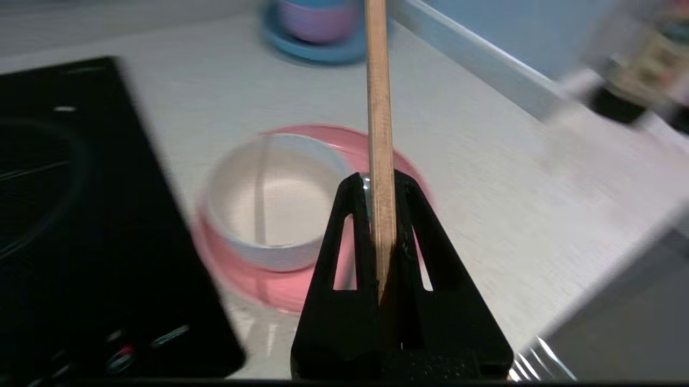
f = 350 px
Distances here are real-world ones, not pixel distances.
Next, the distance between pixel (683, 30) and pixel (612, 56).
=> Around 68 mm
If I'm looking through this camera, how far away is pixel (224, 278)?
=> Around 248 mm
What depth would a depth sensor at the camera report for pixel (93, 312)?
=> Around 226 mm
how about pixel (43, 279), is it farther than 340 mm from the camera
True or false?
=> False
Pixel (649, 99) — depth?
=> Around 388 mm
